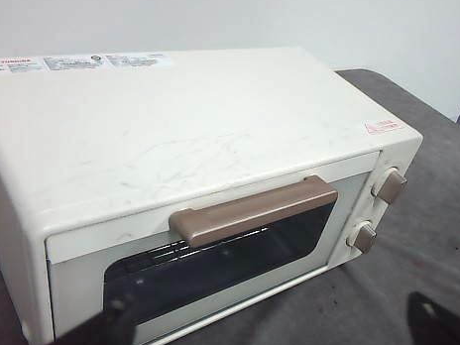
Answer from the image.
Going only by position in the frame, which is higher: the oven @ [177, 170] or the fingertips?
the oven @ [177, 170]

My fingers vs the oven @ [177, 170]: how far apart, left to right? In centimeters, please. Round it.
7 cm to the left

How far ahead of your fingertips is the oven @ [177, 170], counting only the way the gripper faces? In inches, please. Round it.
7 in

